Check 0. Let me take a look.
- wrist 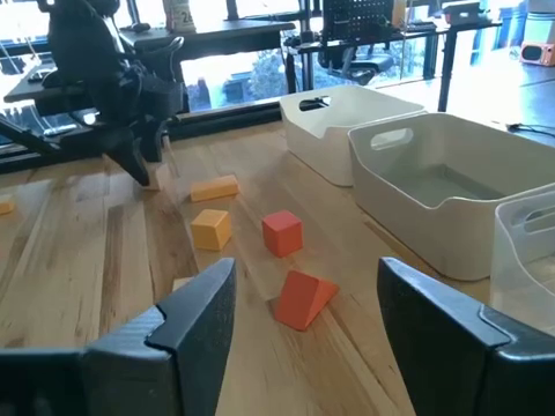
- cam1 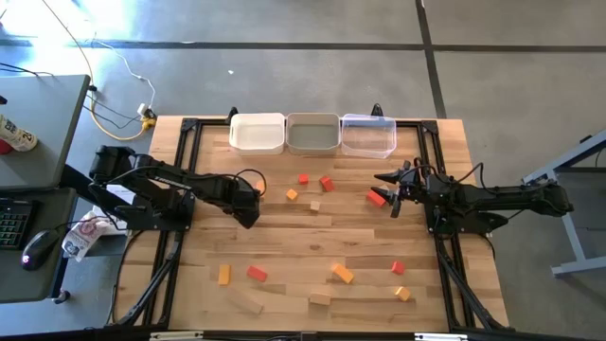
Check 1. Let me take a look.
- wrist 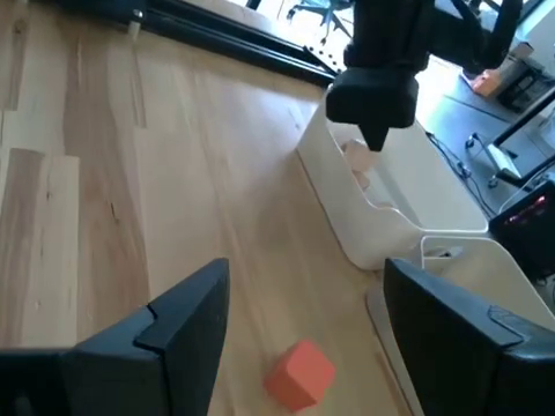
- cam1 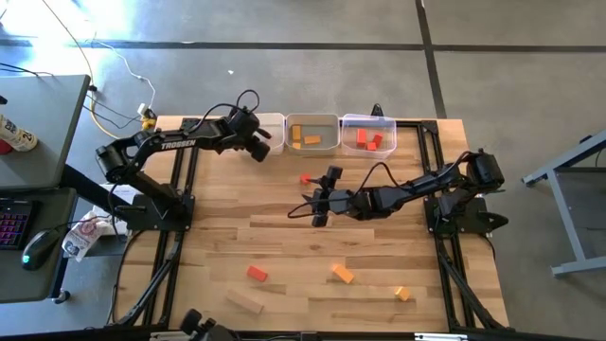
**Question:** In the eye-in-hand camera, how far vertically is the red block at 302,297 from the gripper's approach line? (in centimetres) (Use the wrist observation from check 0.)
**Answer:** I'd say 10.9 cm down.

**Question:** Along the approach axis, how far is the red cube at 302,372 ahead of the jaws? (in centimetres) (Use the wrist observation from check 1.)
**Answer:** 8.9 cm forward.

